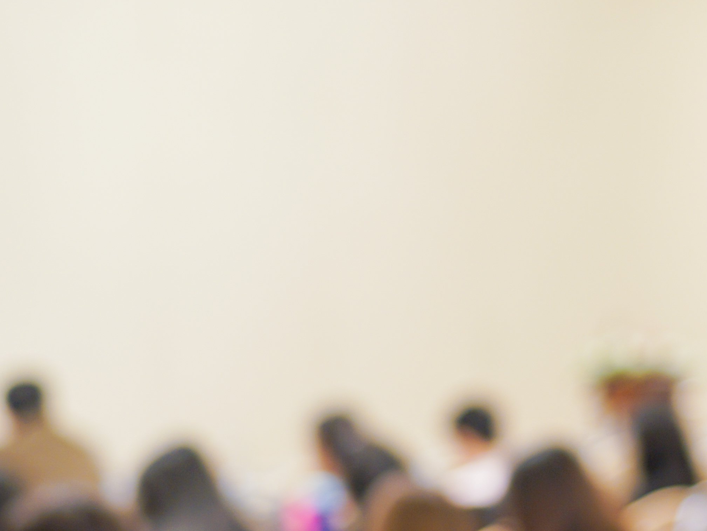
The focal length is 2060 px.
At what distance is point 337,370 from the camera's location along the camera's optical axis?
13.7m

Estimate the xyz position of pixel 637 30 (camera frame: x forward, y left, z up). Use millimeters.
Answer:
(14594, -2021, 1673)

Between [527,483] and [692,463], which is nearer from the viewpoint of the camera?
[527,483]

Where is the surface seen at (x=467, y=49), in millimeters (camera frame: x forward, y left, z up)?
(14172, -787, 1485)

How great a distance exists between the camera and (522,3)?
1435cm

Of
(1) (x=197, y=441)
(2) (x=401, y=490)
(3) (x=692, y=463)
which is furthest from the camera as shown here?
(1) (x=197, y=441)

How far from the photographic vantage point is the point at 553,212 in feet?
47.3

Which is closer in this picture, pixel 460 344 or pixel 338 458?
pixel 338 458

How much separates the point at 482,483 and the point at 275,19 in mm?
5655

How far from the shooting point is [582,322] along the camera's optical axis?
14461 mm

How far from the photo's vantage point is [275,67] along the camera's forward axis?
1360 cm

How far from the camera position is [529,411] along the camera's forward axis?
14252 millimetres

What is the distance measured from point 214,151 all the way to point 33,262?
1.39 meters

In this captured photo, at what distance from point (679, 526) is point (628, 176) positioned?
7729mm

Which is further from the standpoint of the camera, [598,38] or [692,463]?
[598,38]

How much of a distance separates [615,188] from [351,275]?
2127 millimetres

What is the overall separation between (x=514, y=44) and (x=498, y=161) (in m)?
0.83

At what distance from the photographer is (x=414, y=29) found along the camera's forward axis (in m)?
14.0

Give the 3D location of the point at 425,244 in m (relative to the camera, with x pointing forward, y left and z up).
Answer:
(14.02, -0.49, 0.14)

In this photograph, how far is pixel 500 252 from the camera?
1426cm

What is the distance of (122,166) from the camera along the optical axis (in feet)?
43.2

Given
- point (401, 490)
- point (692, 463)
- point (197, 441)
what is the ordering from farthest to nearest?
1. point (197, 441)
2. point (692, 463)
3. point (401, 490)

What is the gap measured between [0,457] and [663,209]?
7.57 metres
